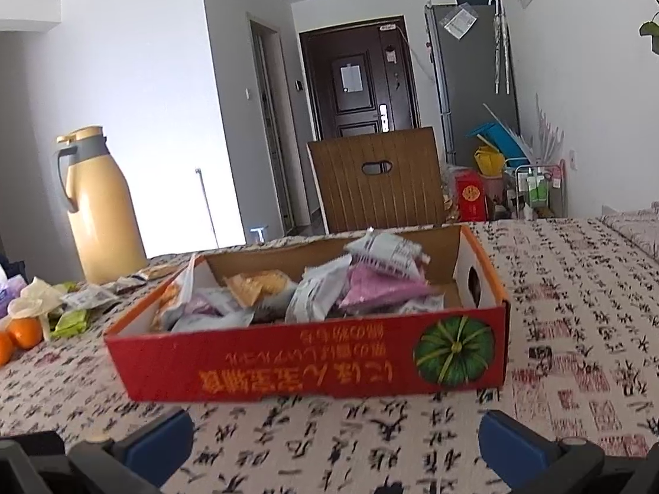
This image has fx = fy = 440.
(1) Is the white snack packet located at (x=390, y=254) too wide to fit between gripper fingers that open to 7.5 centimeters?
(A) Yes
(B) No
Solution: (B)
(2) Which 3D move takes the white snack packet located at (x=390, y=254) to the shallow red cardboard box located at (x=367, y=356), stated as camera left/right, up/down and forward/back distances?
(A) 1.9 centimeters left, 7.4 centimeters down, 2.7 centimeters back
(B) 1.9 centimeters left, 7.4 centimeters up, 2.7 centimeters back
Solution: (A)
